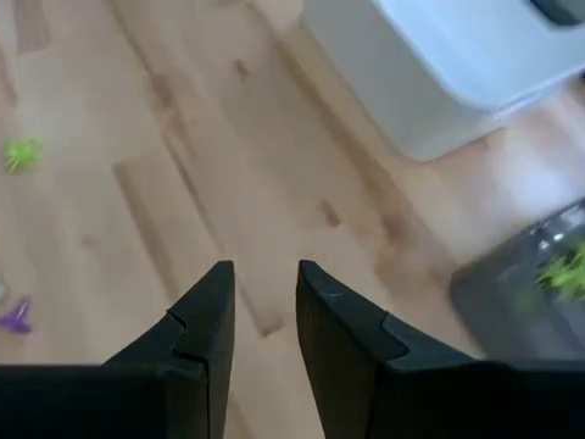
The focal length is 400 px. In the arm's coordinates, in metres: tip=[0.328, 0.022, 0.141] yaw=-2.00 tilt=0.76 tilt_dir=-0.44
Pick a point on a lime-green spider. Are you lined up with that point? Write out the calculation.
Lime-green spider: pixel (22, 148)
Where the gripper would land if it went straight down: (251, 341)
Gap right in the picture: about -0.164 m
Gap up in the picture: about 0.133 m
Picture right, in the arm's axes = (cos(yaw), sin(yaw)) = (cos(-2.00), sin(-2.00)) = (-0.416, -0.909)
Picture up, in the arm's axes = (-sin(yaw), cos(yaw)) = (0.909, -0.416)
Move = gap right * picture right + gap up * picture up = -0.164 * (-0.416, -0.909) + 0.133 * (0.909, -0.416) = (0.189, 0.094) m
Goal = tip + move = (0.328, 0.022) + (0.189, 0.094) = (0.517, 0.116) m
Distance to move = sqrt(0.189^2 + 0.094^2) = 0.211 m
Lined up (within 0.02 m)? 0.211 >= 0.02, so no
